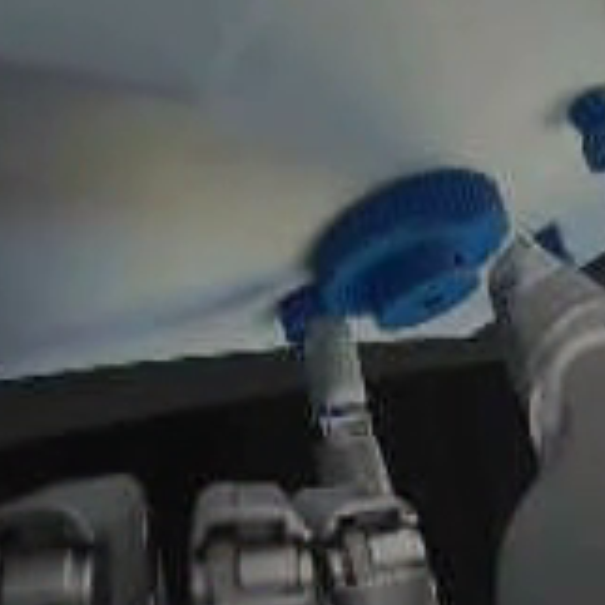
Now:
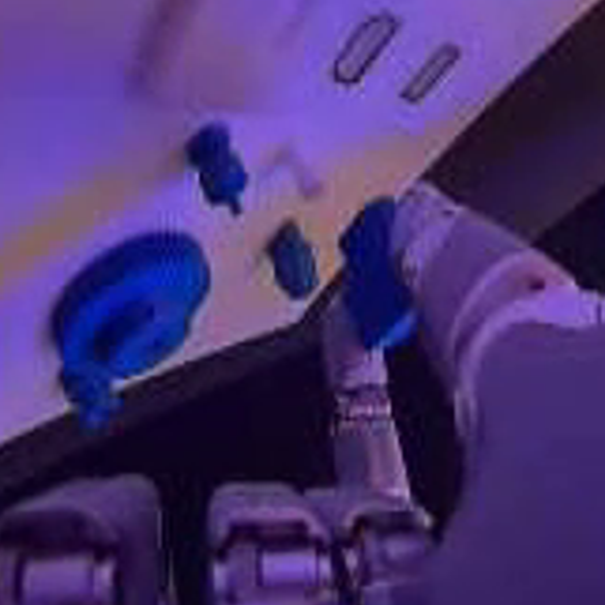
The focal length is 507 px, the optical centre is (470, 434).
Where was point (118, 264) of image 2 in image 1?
[433, 199]
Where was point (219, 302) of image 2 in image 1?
hidden
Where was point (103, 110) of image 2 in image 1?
out of view
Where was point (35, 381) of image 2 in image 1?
[248, 298]
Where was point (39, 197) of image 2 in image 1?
[452, 52]
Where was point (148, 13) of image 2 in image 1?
out of view
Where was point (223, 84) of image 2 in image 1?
out of view
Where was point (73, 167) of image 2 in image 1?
[505, 42]
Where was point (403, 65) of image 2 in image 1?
out of view
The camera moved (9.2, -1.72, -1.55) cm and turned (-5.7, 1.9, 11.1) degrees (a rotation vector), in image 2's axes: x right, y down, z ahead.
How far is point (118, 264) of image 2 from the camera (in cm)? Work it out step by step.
Match in image 1: (433, 199)
Lens distortion: too large to triangulate
Depth by eye ≈ 13.8 cm
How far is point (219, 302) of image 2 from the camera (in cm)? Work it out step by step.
Match in image 1: hidden, so can't triangulate
Depth by eye ≈ 22.8 cm
